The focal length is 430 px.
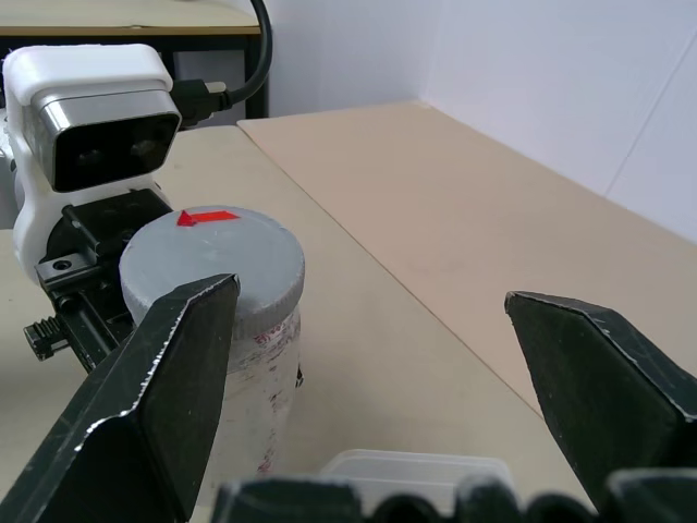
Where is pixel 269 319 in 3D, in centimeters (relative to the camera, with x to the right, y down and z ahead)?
(-2.0, 1.7, 12.3)

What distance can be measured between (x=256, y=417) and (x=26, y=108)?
0.122 metres

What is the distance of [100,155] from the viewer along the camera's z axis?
14.0 centimetres

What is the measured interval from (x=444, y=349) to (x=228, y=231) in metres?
0.255

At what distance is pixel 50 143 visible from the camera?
0.417 ft

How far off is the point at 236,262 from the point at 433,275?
1.050 ft

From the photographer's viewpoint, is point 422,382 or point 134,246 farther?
point 422,382

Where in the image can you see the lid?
[211, 267]

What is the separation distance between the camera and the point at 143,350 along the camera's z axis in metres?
0.065

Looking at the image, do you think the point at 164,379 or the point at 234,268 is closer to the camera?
the point at 164,379

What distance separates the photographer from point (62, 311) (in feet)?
0.516

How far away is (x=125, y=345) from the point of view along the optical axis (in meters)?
0.066

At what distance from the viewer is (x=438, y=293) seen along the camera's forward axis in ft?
1.314

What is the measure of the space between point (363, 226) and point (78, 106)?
1.194 feet

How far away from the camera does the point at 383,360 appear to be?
13.14 inches

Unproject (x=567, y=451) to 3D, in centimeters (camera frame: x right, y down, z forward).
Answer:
(4.2, 3.5, 7.9)

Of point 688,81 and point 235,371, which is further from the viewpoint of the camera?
point 688,81

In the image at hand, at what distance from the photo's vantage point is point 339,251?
17.36 inches
